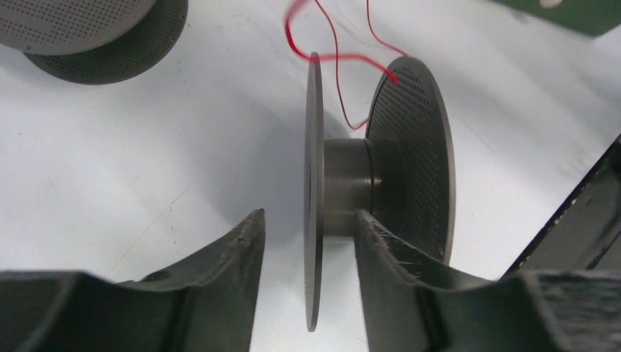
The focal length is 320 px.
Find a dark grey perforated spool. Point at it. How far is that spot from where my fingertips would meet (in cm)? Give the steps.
Where the fingertips would meet: pixel (309, 217), depth: about 14.9 cm
Dark grey perforated spool: pixel (117, 61), depth: about 35.0 cm
Forward = object depth - fingertip depth = 35.0 - 14.9 = 20.1 cm
Right of the fingertips: about -21.7 cm
Down from the fingertips: about -14.7 cm
Total distance = sqrt(forward^2 + right^2 + down^2) = sqrt(20.1^2 + (-21.7)^2 + (-14.7)^2) = 33.0 cm
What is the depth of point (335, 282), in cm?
33.2
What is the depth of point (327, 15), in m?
0.379
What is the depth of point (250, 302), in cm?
11.0
